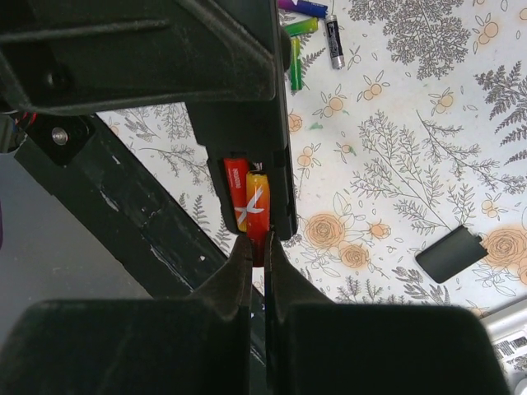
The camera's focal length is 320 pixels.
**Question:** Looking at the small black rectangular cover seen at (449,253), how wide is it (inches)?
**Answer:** 1.5

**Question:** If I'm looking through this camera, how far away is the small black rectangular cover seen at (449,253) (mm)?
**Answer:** 315

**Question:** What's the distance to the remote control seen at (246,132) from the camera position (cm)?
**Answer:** 12.1

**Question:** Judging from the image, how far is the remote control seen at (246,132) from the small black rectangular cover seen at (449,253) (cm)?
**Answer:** 28.1

